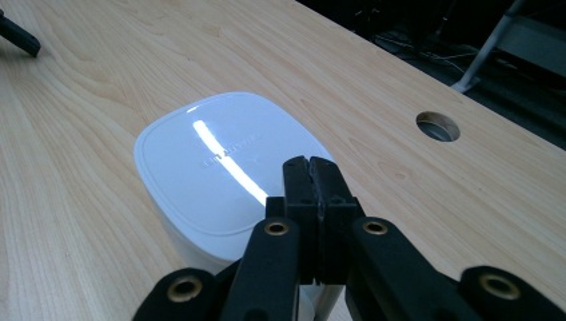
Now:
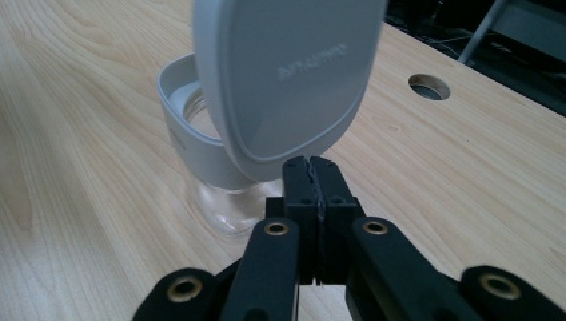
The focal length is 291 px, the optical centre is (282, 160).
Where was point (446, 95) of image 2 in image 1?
[455, 135]
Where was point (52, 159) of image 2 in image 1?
[37, 215]
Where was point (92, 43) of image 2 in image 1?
[88, 80]
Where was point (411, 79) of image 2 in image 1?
[419, 117]
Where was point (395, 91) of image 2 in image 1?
[402, 132]
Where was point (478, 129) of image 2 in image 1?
[491, 175]
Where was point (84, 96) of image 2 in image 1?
[76, 140]
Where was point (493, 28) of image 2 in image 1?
[498, 46]
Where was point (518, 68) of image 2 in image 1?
[524, 85]
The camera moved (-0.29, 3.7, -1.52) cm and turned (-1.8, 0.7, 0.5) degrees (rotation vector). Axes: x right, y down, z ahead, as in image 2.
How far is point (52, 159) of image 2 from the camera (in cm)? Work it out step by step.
Match in image 1: (37, 215)
Lens distortion: small
Without the rotation = (37, 215) rotated by (1.8, -0.7, -0.5) degrees = (33, 208)
Parallax in y = 208 − 159 = 49 px
Pixels from centre = 208 − 160 = 48 px
Depth = (focal length × move down − pixels from centre × move ahead) / parallax = (291 × 3.7 − 48 × (-1.52)) / 49 = (1076.7 − (-72.96)) / 49 = 1149.66 / 49 = 23.5 cm
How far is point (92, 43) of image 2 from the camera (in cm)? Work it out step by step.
Match in image 1: (88, 80)
Lens distortion: small
Without the rotation = (88, 80) rotated by (1.8, -0.7, -0.5) degrees = (80, 71)
Parallax in y = 71 − 43 = 28 px
Pixels from centre = 71 − 160 = -89 px
Depth = (focal length × move down − pixels from centre × move ahead) / parallax = (291 × 3.7 − (-89) × (-1.52)) / 28 = (1076.7 − 135.28) / 28 = 941.42 / 28 = 33.6 cm
